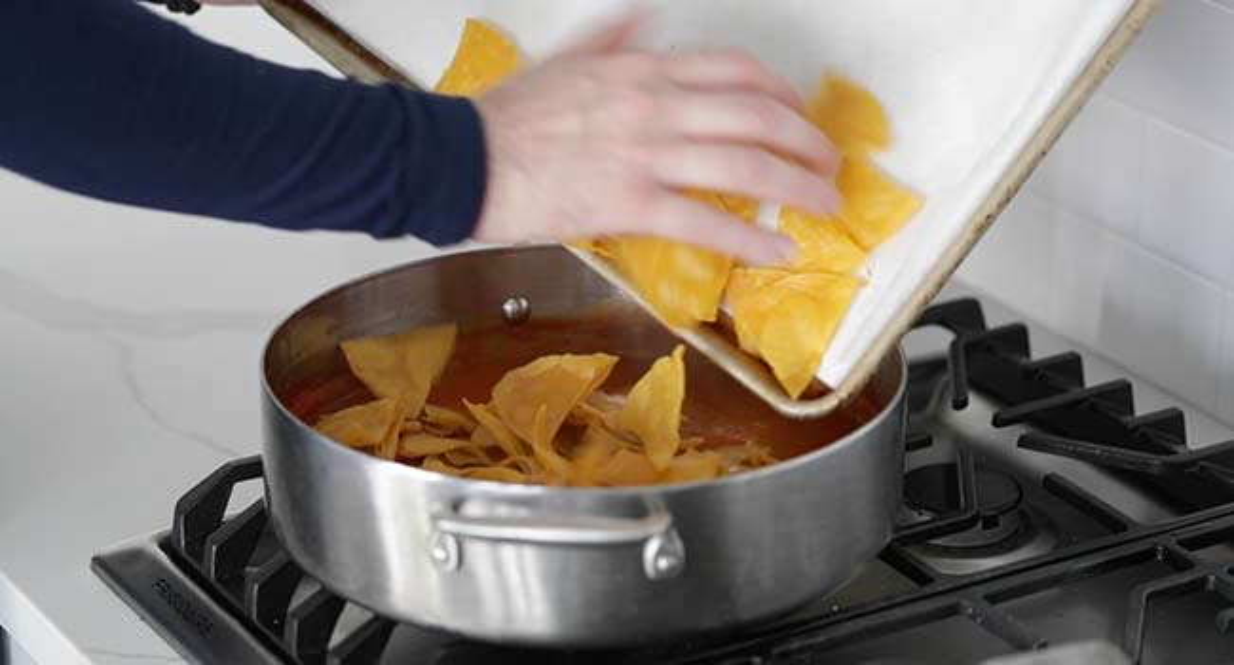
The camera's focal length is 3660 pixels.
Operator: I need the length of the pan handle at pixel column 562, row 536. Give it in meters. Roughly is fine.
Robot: Approx. 0.1 metres
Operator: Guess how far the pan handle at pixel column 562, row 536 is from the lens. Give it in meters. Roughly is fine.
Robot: Approx. 1.6 metres
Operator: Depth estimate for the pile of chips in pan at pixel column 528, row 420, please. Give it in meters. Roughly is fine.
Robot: Approx. 1.8 metres
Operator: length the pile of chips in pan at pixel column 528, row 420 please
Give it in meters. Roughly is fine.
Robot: Approx. 0.2 metres
